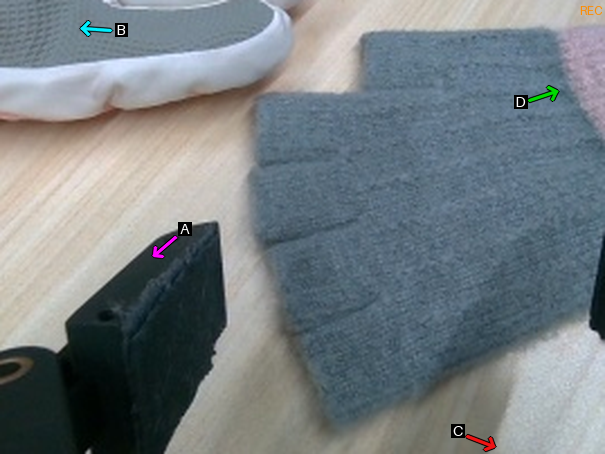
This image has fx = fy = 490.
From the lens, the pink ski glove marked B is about 14.2 cm away.
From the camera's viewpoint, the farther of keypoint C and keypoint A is keypoint C.
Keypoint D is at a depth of 14.7 cm.
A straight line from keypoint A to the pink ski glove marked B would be 9.1 cm long.
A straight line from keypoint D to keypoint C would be 10.8 cm long.
